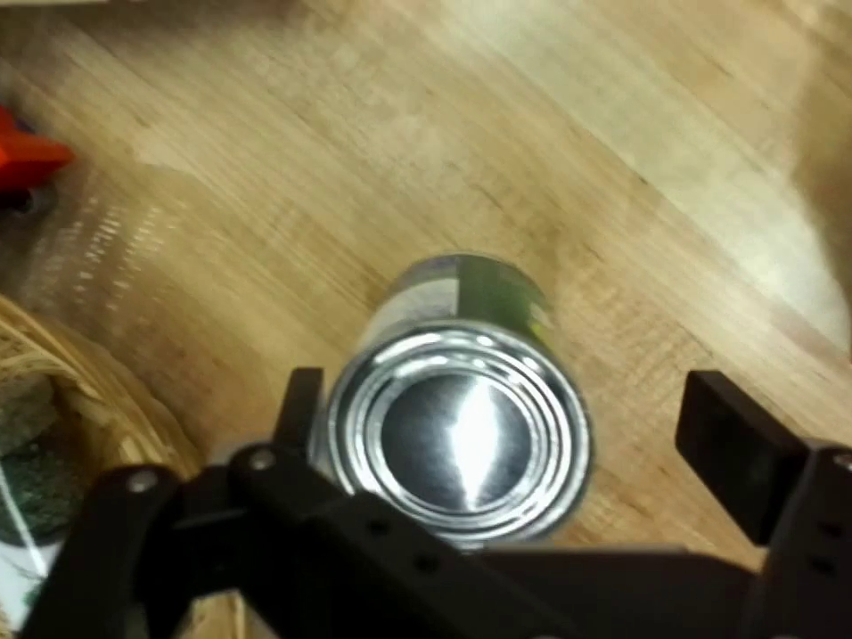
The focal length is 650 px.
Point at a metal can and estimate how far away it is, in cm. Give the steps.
Location: (452, 433)
Endpoints: (361, 343), (590, 459)
Span in pixels = √((590 - 361)² + (459 - 343)²) = 257 px
Real span ≈ 6.0 cm
Depth = focal length · real span / span in pixels = 650 · 6.0 / 257 = 15.2 cm
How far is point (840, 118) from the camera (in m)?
0.190
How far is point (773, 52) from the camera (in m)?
0.187
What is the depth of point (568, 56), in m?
0.197
